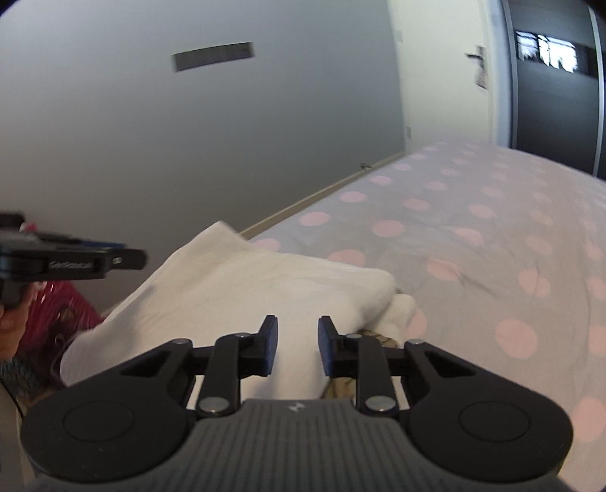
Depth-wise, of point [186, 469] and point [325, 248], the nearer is point [186, 469].
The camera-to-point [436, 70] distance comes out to 1.79 m.
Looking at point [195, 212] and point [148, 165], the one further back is point [195, 212].
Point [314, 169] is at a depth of 1.79 m.
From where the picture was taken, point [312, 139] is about 1.69 m away.
